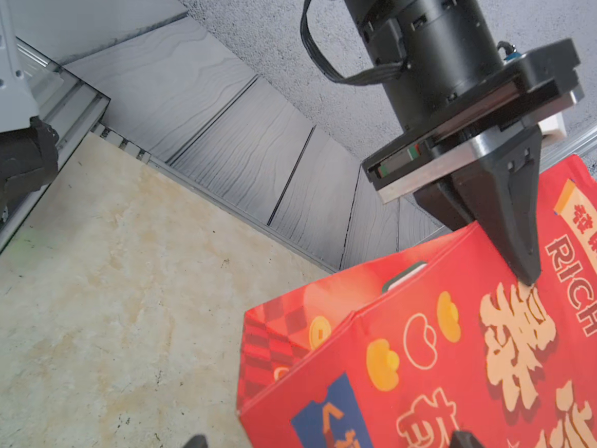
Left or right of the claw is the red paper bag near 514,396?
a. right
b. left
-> a
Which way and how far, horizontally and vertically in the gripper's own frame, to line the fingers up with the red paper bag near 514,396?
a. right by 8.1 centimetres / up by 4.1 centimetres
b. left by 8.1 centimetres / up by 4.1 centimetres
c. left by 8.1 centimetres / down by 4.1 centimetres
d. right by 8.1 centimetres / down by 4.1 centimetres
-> d
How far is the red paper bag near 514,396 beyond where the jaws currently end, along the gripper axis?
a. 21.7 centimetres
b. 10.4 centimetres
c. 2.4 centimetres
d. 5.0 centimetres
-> d
